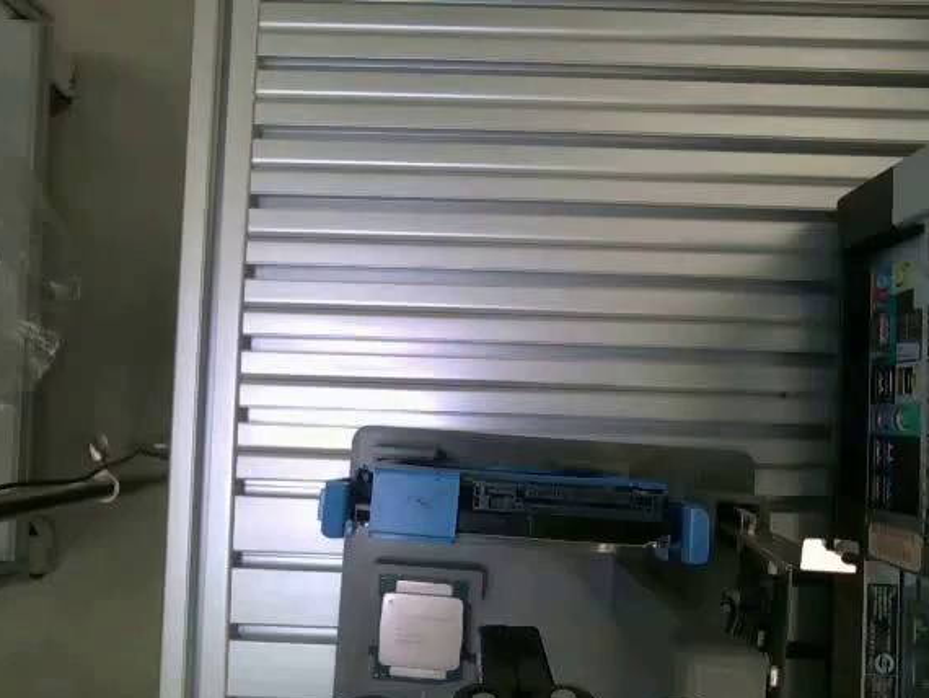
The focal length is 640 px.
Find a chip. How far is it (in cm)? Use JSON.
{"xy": [421, 628], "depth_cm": 32.2}
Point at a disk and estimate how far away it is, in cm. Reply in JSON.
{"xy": [556, 496], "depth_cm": 19.2}
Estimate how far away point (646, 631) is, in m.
0.332
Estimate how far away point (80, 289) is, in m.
1.224
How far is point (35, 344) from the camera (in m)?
1.095
